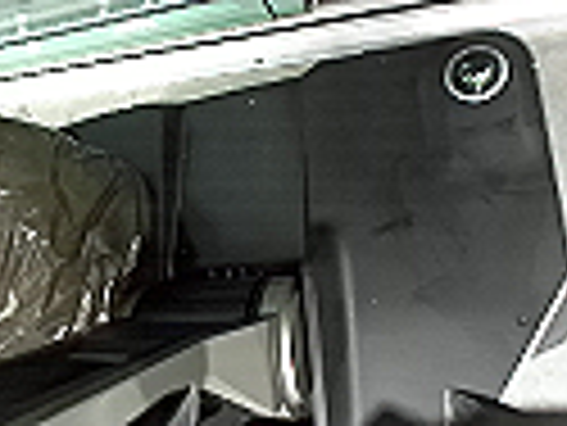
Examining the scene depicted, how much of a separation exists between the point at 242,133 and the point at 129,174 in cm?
14.1

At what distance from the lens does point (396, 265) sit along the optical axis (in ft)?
1.328

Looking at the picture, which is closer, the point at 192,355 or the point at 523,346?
the point at 192,355

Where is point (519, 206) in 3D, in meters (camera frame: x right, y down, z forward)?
(0.215, -0.006, 0.381)

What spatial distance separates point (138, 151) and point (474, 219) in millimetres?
391

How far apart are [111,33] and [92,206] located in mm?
605

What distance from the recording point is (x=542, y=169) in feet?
1.238

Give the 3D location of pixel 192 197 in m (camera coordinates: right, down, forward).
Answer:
(-0.113, -0.020, 0.505)

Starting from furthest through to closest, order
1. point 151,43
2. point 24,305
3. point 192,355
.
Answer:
point 151,43 > point 24,305 > point 192,355

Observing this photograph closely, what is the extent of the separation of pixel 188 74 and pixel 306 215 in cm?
47.0

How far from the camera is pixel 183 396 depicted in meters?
0.114

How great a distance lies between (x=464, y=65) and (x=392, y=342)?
10.91 inches

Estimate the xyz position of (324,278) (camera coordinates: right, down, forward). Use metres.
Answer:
(0.041, 0.067, 0.418)

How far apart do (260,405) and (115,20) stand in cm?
80.4

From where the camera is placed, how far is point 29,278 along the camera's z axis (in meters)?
0.304

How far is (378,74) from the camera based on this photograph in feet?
1.410

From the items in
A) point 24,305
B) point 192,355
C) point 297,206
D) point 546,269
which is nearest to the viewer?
point 192,355

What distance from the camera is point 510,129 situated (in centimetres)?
38.7

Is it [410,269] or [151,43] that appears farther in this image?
[151,43]

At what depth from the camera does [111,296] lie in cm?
37.8

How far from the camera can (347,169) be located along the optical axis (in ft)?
1.407

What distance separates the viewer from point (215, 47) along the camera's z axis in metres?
0.750

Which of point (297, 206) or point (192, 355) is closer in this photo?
point (192, 355)
